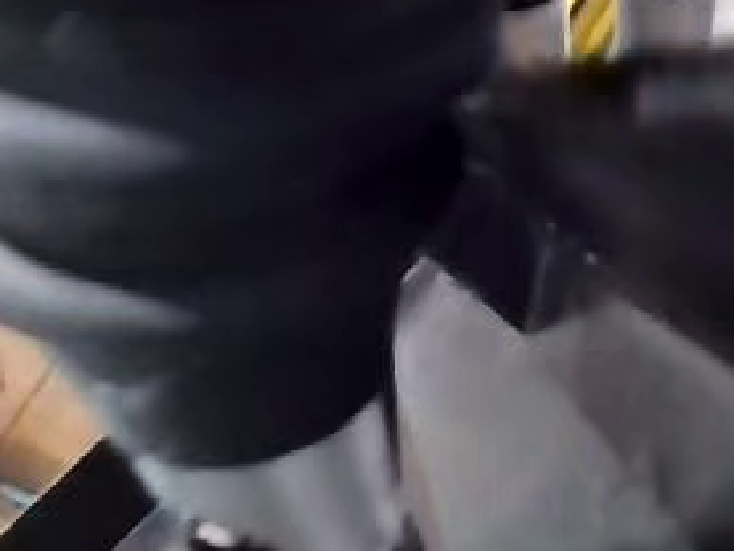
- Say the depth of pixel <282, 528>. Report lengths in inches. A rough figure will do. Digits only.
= 4
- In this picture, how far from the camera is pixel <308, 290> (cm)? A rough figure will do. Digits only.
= 7
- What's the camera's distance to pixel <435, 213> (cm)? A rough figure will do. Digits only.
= 8
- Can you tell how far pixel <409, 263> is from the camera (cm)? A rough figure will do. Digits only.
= 8
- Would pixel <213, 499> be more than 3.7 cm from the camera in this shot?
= Yes.
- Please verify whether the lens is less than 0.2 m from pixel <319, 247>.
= Yes.
